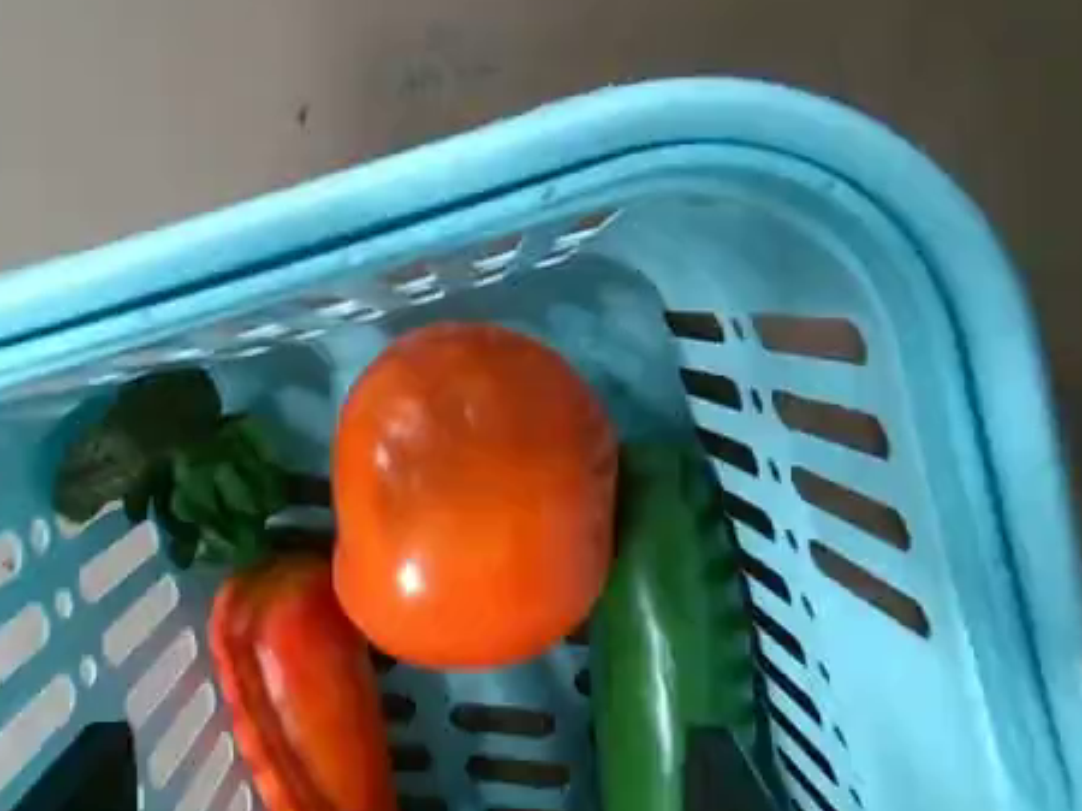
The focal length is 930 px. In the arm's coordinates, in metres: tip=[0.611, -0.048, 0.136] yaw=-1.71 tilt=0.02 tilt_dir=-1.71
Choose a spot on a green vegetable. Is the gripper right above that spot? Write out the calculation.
Green vegetable: pixel (669, 619)
Where the gripper would land: (426, 624)
Offset right in the image ≈ 0.063 m
Offset up in the image ≈ -0.013 m
Image right, in the arm's axes = (cos(yaw), sin(yaw)) = (cos(-1.71), sin(-1.71)) = (-0.139, -0.990)
Image up, in the arm's axes = (-sin(yaw), cos(yaw)) = (0.990, -0.139)
Move = offset right · image right + offset up · image up = 0.063 · (-0.139, -0.990) + (-0.013) · (0.990, -0.139) = (-0.022, -0.061) m
New position = tip + move = (0.611, -0.048) + (-0.022, -0.061) = (0.589, -0.109) m
Distance to move = √((-0.022)² + (-0.061)²) = 0.065 m
Lined up (within 0.02 m)? 0.065 ≥ 0.02, so no
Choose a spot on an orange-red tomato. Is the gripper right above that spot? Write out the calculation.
Orange-red tomato: pixel (477, 451)
Where the gripper would land: (426, 624)
Offset right in the image ≈ 0.012 m
Offset up in the image ≈ 0.040 m
Image right, in the arm's axes = (cos(yaw), sin(yaw)) = (cos(-1.71), sin(-1.71)) = (-0.139, -0.990)
Image up, in the arm's axes = (-sin(yaw), cos(yaw)) = (0.990, -0.139)
Move = offset right · image right + offset up · image up = 0.012 · (-0.139, -0.990) + 0.040 · (0.990, -0.139) = (0.038, -0.017) m
New position = tip + move = (0.611, -0.048) + (0.038, -0.017) = (0.649, -0.065) m
Distance to move = √(0.038² + (-0.017)²) = 0.042 m
Lined up (within 0.02 m)? 0.042 ≥ 0.02, so no
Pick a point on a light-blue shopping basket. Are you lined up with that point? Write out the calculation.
Light-blue shopping basket: pixel (761, 273)
Where the gripper would land: (426, 624)
Offset right in the image ≈ 0.064 m
Offset up in the image ≈ 0.077 m
Image right, in the arm's axes = (cos(yaw), sin(yaw)) = (cos(-1.71), sin(-1.71)) = (-0.139, -0.990)
Image up, in the arm's axes = (-sin(yaw), cos(yaw)) = (0.990, -0.139)
Move = offset right · image right + offset up · image up = 0.064 · (-0.139, -0.990) + 0.077 · (0.990, -0.139) = (0.067, -0.074) m
New position = tip + move = (0.611, -0.048) + (0.067, -0.074) = (0.678, -0.122) m
Distance to move = √(0.067² + (-0.074)²) = 0.100 m
Lined up (within 0.02 m)? 0.100 ≥ 0.02, so no
